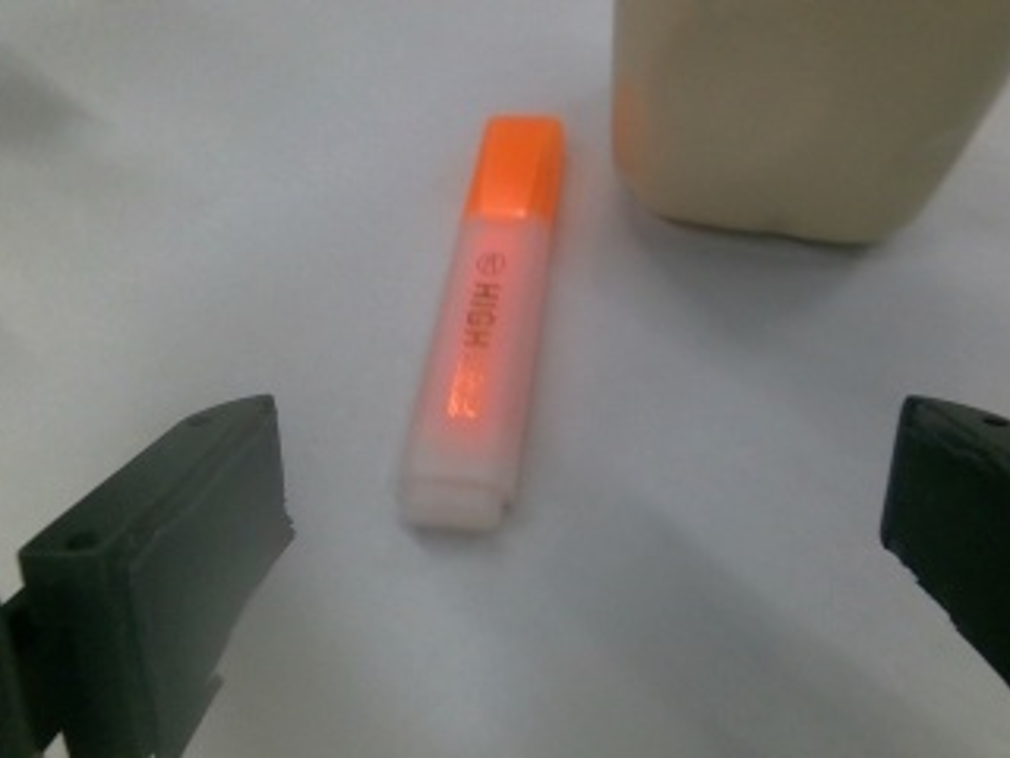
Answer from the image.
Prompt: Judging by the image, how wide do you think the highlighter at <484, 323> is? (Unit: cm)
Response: roughly 2.3 cm

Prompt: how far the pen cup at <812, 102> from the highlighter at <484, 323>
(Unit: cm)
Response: roughly 8.3 cm

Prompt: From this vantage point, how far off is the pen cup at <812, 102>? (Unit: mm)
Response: roughly 137 mm

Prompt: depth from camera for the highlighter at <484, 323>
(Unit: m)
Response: roughly 0.160 m

